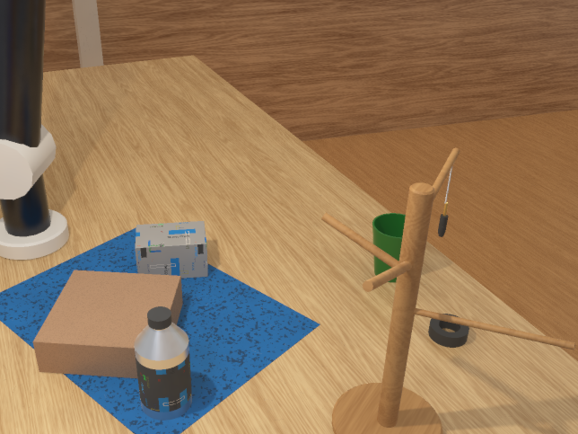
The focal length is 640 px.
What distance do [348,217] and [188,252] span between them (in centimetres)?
37.7

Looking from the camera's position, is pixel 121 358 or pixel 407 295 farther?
pixel 121 358

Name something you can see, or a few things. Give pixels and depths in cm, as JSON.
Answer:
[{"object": "bottle", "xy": [163, 367], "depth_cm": 79.1}, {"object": "box", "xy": [102, 322], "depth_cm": 91.5}]

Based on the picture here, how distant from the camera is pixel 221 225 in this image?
50.38 inches

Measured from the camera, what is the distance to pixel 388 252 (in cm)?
109.3

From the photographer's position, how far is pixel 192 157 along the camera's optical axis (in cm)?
155.4

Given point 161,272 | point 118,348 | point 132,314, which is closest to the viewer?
point 118,348

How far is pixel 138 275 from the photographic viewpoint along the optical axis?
3.345 ft

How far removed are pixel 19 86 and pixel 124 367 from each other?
0.484 metres

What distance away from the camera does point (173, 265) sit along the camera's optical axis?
1.098 metres

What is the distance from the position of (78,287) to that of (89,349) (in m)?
0.140

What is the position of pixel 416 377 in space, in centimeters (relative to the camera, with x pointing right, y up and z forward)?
(18.1, -22.8, 92.8)

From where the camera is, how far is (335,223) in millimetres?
743

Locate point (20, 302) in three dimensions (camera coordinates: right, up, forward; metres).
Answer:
(-0.444, -0.141, 1.038)

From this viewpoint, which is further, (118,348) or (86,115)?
(86,115)

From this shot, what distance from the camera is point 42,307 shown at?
1028mm

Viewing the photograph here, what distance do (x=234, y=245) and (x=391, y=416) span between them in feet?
1.637

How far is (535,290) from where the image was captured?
2.444m
